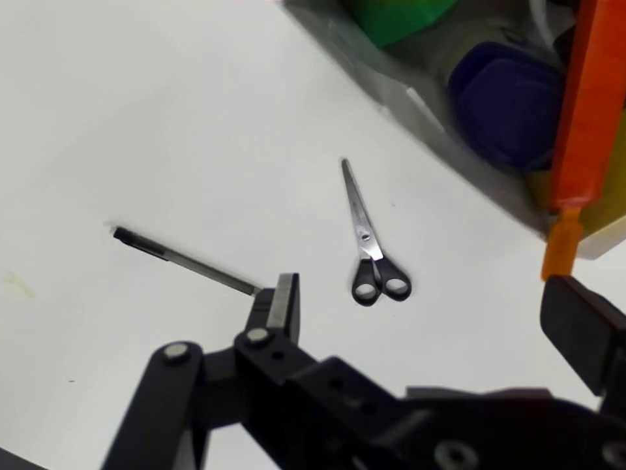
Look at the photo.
**Question:** The slim pen near x=200, y=268 is how far from the orange stick near x=591, y=110?
**Answer:** As the crow flies, the orange stick near x=591, y=110 to the slim pen near x=200, y=268 is 30.0 centimeters.

**Question:** Judging from the image, how far is the point at x=171, y=369 from the point at x=381, y=176?
**Answer:** The distance of the point at x=171, y=369 from the point at x=381, y=176 is about 23.2 centimeters.

**Question:** What is the depth value of the orange stick near x=591, y=110?
**Answer:** In camera coordinates, the orange stick near x=591, y=110 has a depth of 17.2 centimeters.

**Question:** Estimate, in the real 3D scene, the distance from the point at x=426, y=369 to the point at x=283, y=55.
**Answer:** The vector from the point at x=426, y=369 to the point at x=283, y=55 has a length of 34.3 centimeters.

**Question:** Given the point at x=171, y=369 and the point at x=186, y=115, return the one closer to the camera.
**Answer:** Comparing the point at x=171, y=369 and the point at x=186, y=115, the smaller distance from the camera belongs to the point at x=171, y=369.

**Question:** From this vantage point, how far off is the slim pen near x=200, y=268?
**Answer:** The depth of the slim pen near x=200, y=268 is 37.8 centimeters.

